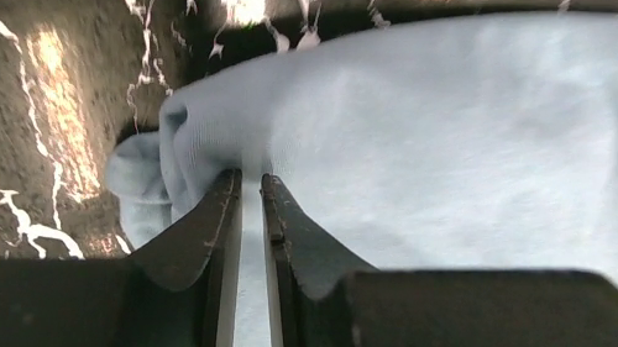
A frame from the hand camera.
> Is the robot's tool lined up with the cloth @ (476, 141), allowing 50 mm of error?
No
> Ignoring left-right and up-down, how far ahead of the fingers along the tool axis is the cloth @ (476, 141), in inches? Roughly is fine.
1 in
